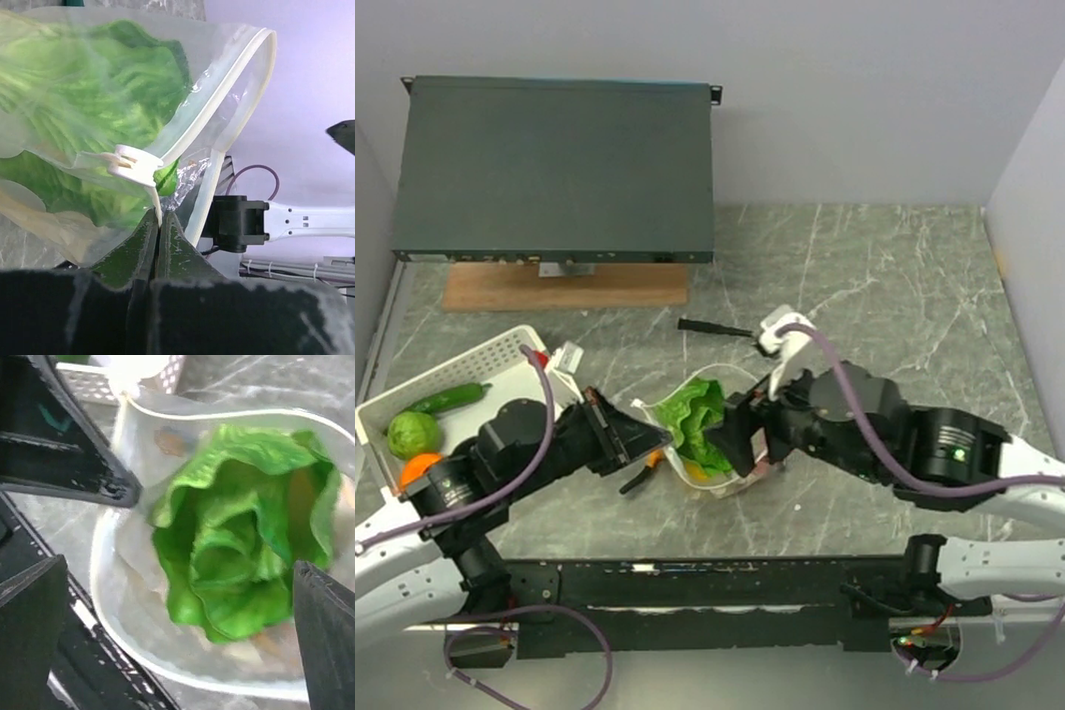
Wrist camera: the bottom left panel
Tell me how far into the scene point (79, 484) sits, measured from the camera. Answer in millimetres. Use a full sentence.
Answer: The camera sees point (79, 484) at a depth of 233 millimetres.
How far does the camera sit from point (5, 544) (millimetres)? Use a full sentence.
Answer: The picture puts point (5, 544) at a depth of 488 millimetres.
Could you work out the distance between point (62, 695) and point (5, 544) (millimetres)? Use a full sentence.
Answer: The distance of point (62, 695) from point (5, 544) is about 164 millimetres.
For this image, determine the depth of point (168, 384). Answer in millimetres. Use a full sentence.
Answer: The distance from the camera to point (168, 384) comes out to 457 millimetres.
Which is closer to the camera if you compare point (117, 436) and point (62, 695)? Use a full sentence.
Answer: Looking at point (117, 436) and point (62, 695), the camera sits closer to point (117, 436).
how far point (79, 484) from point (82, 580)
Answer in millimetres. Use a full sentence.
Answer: Measured point to point, point (79, 484) and point (82, 580) are 245 millimetres apart.
